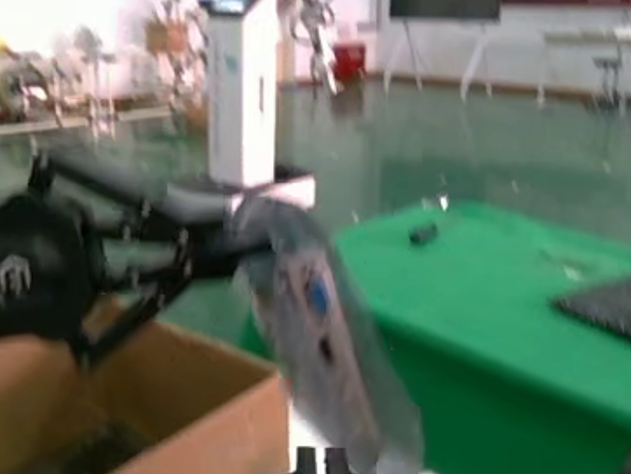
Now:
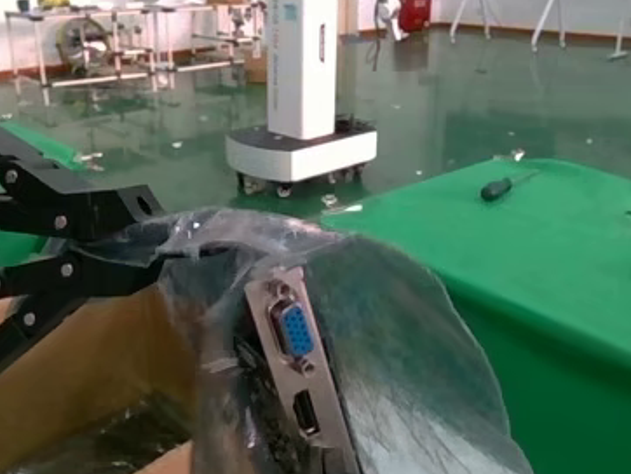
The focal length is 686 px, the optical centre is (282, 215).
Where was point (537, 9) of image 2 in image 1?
[465, 61]
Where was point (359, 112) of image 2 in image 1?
[298, 159]
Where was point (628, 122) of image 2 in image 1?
[550, 168]
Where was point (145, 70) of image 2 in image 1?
[86, 117]
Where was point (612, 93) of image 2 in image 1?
[535, 140]
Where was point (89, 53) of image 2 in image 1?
[29, 100]
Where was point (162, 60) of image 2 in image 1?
[103, 107]
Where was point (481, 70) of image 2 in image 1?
[414, 118]
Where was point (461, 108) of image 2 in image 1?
[395, 155]
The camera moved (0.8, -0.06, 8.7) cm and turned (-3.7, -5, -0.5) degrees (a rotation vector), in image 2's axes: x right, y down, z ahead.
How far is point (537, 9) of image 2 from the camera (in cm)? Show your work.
In image 1: (465, 61)
Lens distortion: small
Corrected for the turn = (465, 61) rotated by (3.7, 5, 0.5) degrees = (536, 11)
Disparity in y = 11 - 9 = 2 px, too small to triangulate
Estimated depth ~ 695.5 cm
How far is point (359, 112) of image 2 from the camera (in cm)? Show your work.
In image 1: (298, 159)
Lens distortion: small
Corrected for the turn = (298, 159) rotated by (3.7, 5, 0.5) degrees = (359, 114)
Disparity in y = 114 - 112 = 2 px, too small to triangulate
Estimated depth ~ 478.7 cm
